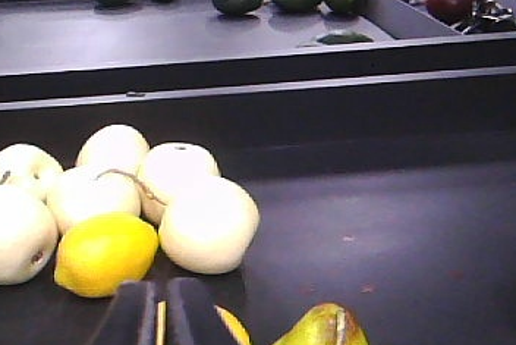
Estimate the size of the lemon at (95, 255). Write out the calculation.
Physical span ≈ 8.0 cm
Endpoints: (56, 255), (154, 255)
Span in the image = 154 − 56 = 98 px
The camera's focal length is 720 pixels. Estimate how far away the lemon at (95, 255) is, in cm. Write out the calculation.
Depth = focal length × physical span ÷ span in the image = 720 × 8.0 ÷ 98 = 58.8 cm
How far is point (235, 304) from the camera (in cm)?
57.6
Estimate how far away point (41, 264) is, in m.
0.624
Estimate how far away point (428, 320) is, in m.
0.544
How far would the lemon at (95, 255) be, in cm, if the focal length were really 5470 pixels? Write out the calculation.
Depth = focal length × physical span ÷ span in the image = 5470 × 8.0 ÷ 98 = 446.5 cm
